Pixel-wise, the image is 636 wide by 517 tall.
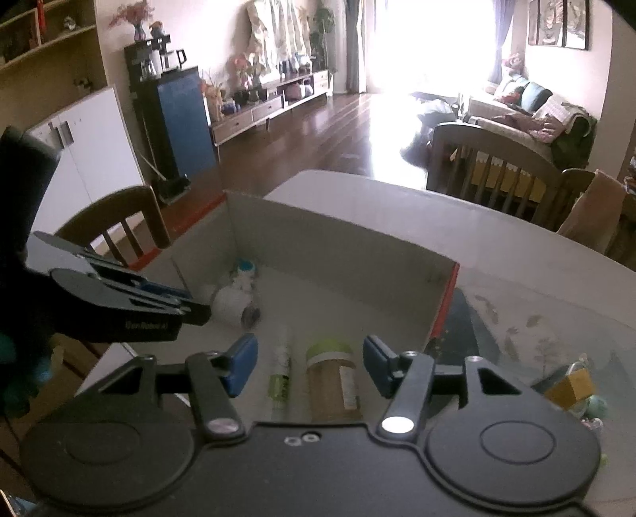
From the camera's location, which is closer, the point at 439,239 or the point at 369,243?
the point at 369,243

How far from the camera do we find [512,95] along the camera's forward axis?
2148mm

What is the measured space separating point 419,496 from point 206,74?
305.2 cm

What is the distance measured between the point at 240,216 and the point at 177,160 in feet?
6.436

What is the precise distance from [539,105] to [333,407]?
2986mm

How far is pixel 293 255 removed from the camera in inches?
13.85

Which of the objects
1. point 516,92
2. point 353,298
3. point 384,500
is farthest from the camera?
point 516,92

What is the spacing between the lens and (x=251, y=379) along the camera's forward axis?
0.927ft

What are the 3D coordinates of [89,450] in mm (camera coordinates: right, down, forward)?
(-46, 36, 39)

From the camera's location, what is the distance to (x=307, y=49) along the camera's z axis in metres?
3.201

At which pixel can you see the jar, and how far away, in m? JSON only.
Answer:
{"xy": [334, 380], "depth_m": 0.240}

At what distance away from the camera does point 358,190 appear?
52.0 centimetres

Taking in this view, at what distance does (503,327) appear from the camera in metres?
0.305

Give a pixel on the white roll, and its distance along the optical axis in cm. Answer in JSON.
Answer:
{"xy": [231, 304], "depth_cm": 30.6}

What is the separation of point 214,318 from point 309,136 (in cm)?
281.1

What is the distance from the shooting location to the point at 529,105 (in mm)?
1854

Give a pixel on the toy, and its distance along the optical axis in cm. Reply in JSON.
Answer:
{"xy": [243, 275], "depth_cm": 36.8}

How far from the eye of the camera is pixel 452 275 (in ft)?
0.772

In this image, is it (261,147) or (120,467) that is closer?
(120,467)

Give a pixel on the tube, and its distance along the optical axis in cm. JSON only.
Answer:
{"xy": [280, 378], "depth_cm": 27.1}

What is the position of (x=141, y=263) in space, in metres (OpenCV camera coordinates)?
(-0.173, -0.009, 0.265)
